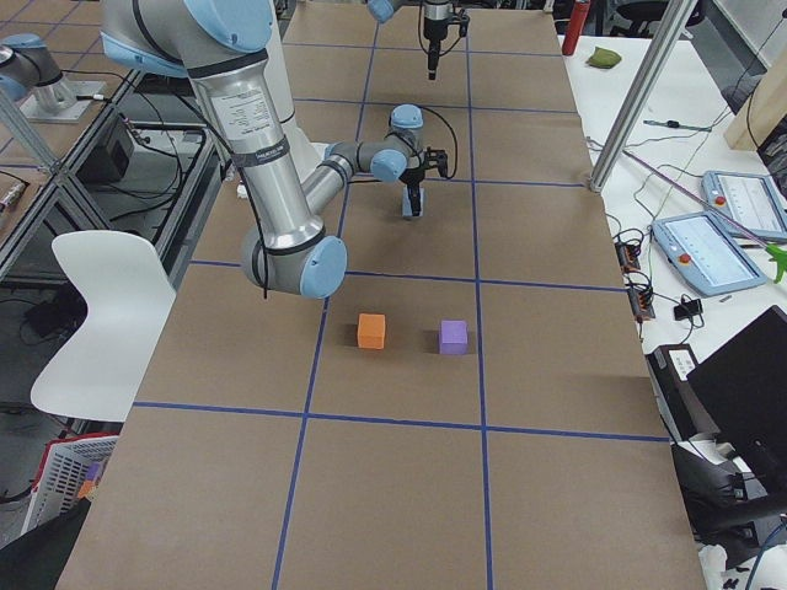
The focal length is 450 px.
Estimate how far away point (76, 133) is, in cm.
163.3
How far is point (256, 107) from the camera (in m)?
0.66
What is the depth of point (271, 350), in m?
1.11
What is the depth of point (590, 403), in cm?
103.5
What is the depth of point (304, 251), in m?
0.78
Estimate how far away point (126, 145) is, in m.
2.54
